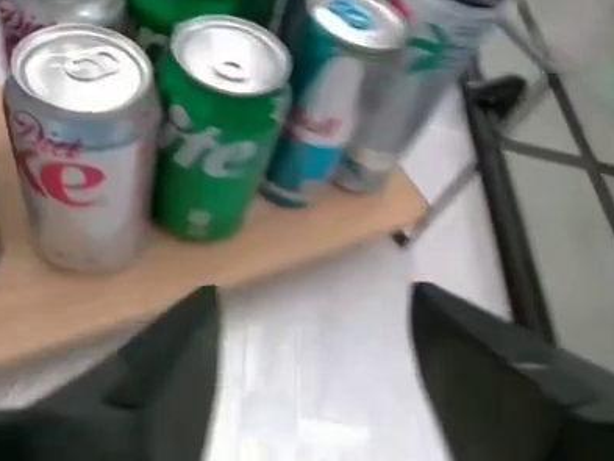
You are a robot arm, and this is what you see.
Question: Work out how far pixel (405, 38) is from the camera's viewpoint. Measure in cm.
Answer: 27.6 centimeters

Question: Determine whether pixel (563, 10) is located at a distance greater than 670 centimeters from the camera. True or false?
Answer: false

Question: From where this photo was taken, how far away is pixel (486, 405) (cm)?
Answer: 8.1 centimeters

Question: Is it pixel (410, 264) or pixel (355, 364) that's farther from the camera?
Answer: pixel (410, 264)

Question: Of the two, pixel (149, 14) and pixel (585, 52), which one is farther back?
Answer: pixel (585, 52)

Question: What is the true 3D distance from pixel (585, 52) to pixel (410, 264) (cm)?
Answer: 290.2 centimeters

Question: Measure how far pixel (149, 14) and pixel (486, 405) are from each other. Measure in cm.
Answer: 24.4 centimeters

